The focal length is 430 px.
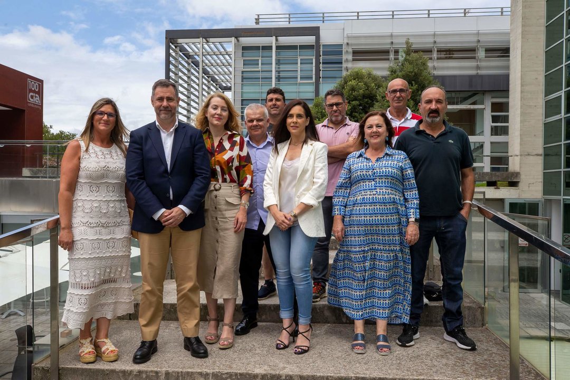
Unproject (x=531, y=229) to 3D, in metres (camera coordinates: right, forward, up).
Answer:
(1.53, 2.70, -0.25)

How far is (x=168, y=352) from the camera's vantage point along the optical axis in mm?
3164

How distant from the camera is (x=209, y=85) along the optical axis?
44.4m

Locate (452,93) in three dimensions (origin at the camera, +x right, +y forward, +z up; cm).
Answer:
(1167, 3038, 673)

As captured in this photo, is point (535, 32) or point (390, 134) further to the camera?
point (535, 32)

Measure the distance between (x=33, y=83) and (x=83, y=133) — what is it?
74.1ft

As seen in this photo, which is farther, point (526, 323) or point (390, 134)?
point (390, 134)

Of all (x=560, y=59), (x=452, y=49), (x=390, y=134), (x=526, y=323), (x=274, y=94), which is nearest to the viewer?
(x=526, y=323)

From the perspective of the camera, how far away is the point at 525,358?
2.75m

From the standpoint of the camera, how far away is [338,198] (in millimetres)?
3279

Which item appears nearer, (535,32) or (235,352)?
(235,352)

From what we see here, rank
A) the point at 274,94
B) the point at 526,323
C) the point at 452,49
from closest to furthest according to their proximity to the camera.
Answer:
the point at 526,323 → the point at 274,94 → the point at 452,49

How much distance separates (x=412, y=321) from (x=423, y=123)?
153 centimetres

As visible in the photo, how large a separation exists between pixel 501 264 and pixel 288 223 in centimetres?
166

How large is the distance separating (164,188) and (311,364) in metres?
1.56

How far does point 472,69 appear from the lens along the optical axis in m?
31.0

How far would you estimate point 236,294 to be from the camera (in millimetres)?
3318

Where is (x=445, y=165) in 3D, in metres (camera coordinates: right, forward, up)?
(1.18, 3.20, 0.18)

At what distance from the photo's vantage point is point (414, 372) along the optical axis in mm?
2811

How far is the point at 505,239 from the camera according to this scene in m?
3.13

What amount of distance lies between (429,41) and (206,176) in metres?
33.3

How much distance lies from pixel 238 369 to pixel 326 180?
4.69 feet

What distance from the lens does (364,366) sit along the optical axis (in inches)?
114
